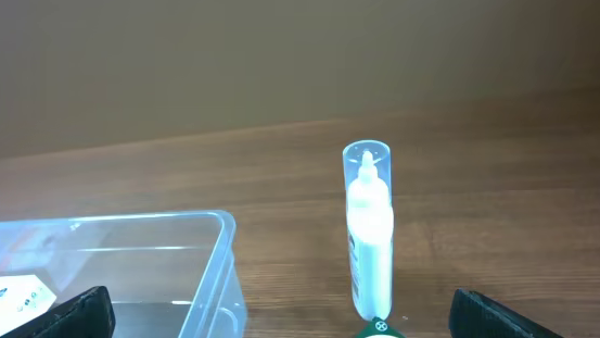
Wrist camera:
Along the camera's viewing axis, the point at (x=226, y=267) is 22.7 centimetres out.
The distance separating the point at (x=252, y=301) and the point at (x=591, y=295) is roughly 26.5 centimetres.
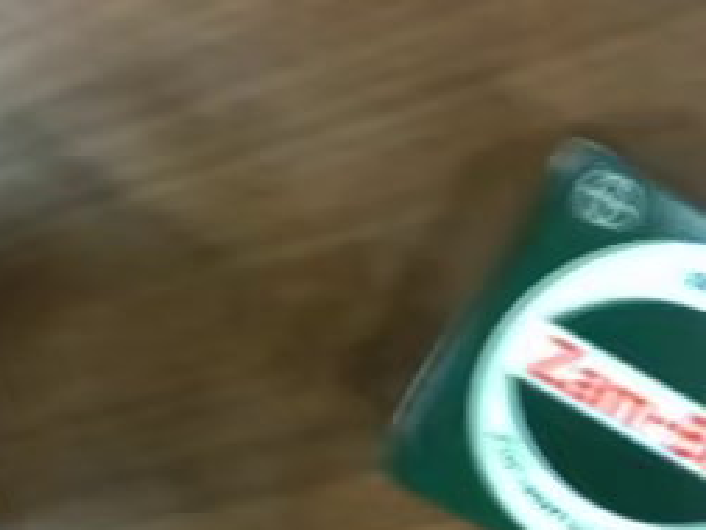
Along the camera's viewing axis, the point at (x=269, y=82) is 16.4 centimetres out.
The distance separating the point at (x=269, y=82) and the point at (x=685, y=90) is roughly 7.2 centimetres.
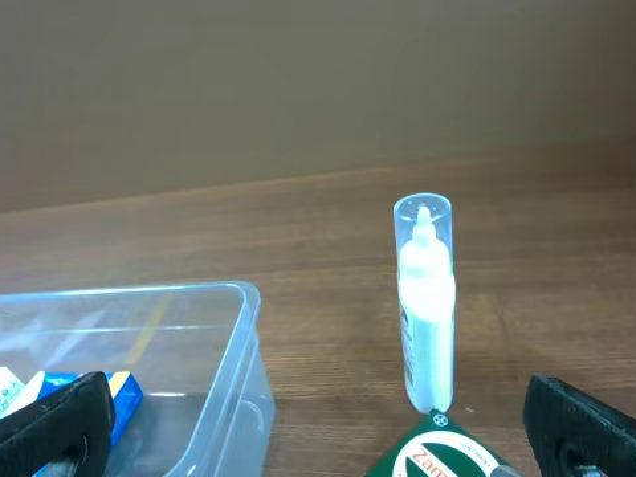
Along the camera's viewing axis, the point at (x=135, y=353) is 31.9 centimetres out.
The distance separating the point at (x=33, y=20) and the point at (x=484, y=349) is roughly 63.6 centimetres.
